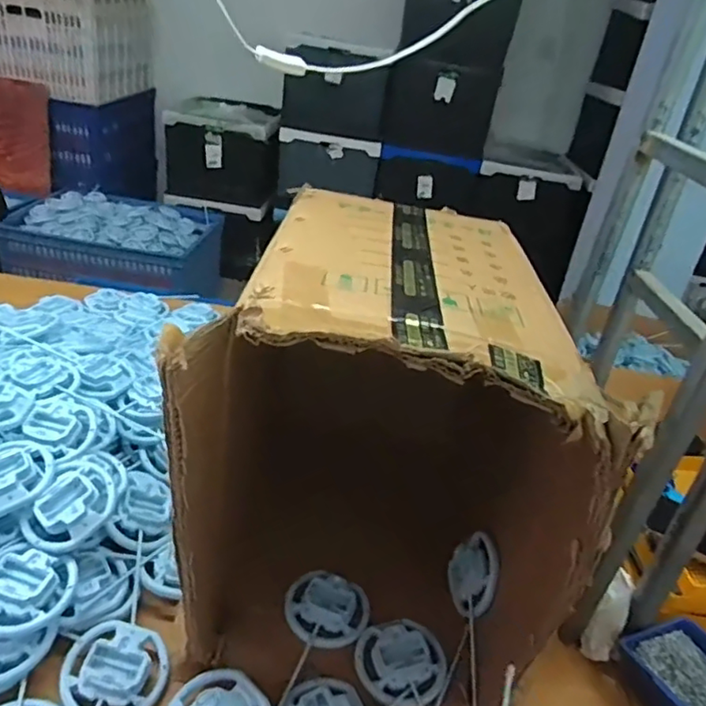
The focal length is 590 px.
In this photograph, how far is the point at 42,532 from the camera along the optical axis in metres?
0.68

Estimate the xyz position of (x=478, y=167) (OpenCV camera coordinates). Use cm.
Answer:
(53.6, -79.8, 253.5)

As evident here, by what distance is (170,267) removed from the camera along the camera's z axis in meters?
2.44

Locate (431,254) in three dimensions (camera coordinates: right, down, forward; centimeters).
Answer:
(9.1, -11.4, 68.7)

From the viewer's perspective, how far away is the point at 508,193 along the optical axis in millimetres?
2548

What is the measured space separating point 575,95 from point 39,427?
7.612ft

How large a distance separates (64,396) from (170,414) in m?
0.42

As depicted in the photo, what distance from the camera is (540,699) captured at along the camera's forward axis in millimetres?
755

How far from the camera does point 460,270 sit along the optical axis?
0.65m

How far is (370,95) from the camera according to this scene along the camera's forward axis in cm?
245.6

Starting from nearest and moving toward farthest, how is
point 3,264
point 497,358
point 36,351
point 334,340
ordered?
point 334,340 < point 497,358 < point 36,351 < point 3,264

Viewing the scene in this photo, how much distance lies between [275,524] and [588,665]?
52.0 centimetres

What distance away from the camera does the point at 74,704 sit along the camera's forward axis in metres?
0.61

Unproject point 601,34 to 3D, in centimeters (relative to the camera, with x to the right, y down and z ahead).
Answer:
(90.6, -116.4, 215.4)

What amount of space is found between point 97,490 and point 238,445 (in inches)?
11.67

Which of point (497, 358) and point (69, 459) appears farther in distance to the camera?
point (69, 459)

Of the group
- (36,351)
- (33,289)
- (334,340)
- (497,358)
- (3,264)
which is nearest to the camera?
(334,340)

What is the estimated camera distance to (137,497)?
76.1 centimetres

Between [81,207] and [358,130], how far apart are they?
1.27 m

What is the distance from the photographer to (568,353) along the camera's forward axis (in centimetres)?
53.2

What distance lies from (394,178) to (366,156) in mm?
156

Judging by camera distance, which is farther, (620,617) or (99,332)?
(99,332)

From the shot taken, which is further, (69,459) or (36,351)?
(36,351)
